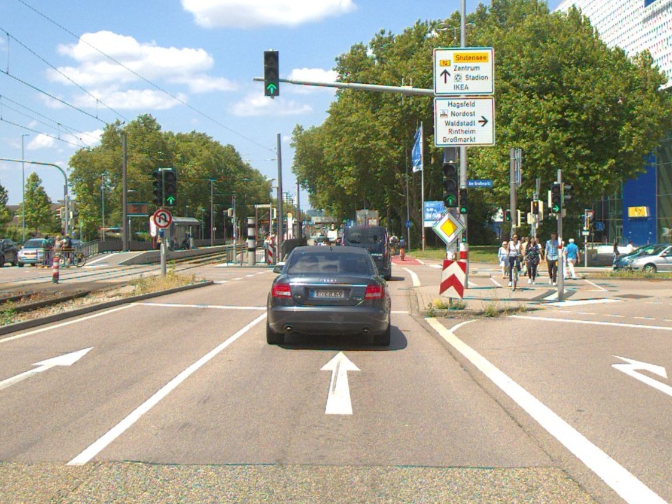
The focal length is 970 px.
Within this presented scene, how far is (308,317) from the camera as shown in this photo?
1314cm

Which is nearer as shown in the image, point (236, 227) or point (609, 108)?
point (236, 227)

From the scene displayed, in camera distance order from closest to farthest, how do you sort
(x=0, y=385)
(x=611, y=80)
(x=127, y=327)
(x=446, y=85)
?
(x=0, y=385), (x=127, y=327), (x=446, y=85), (x=611, y=80)

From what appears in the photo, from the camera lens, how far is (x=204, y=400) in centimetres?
913

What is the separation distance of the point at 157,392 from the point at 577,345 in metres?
7.30

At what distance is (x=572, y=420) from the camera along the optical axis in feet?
26.9

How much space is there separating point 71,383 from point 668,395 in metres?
6.13

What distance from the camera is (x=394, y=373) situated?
11.2m

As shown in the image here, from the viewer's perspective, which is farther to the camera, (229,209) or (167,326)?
(229,209)

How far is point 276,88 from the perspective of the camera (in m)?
25.1

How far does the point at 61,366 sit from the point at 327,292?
3.65 m

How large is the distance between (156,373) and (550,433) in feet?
16.4

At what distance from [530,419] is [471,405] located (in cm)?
96

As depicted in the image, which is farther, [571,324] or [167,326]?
[571,324]

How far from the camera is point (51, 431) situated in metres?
7.72

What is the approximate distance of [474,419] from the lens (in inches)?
327

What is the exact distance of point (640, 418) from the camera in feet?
27.4

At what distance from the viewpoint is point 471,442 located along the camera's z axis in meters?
7.50

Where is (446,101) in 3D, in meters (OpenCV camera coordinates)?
(2.85, -3.70, 24.77)

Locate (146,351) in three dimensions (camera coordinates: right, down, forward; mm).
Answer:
(-2545, 1280, 13135)

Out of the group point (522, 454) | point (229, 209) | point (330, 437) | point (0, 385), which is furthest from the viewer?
point (229, 209)

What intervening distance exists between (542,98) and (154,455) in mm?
61111

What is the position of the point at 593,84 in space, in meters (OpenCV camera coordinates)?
(17.21, -10.68, 64.06)
